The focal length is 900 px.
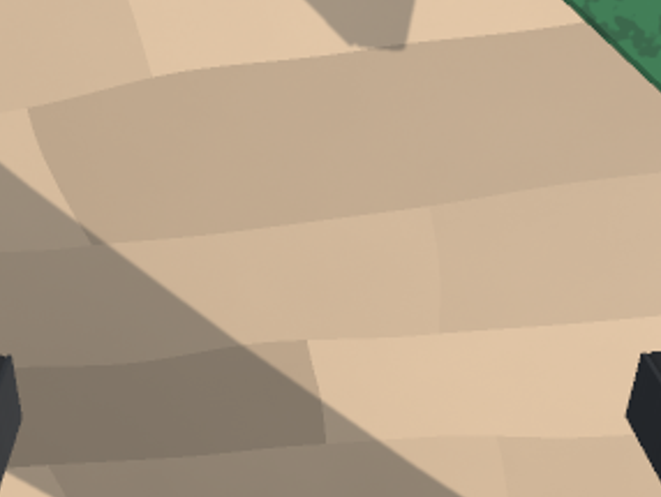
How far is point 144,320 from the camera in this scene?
0.682ft

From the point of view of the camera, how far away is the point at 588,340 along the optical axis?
0.204m

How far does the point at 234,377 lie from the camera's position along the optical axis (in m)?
0.218

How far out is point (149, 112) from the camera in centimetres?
17.3

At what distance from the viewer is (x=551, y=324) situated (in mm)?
201

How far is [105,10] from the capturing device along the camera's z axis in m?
0.160

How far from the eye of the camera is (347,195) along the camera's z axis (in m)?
0.183

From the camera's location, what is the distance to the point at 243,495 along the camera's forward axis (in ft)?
0.810
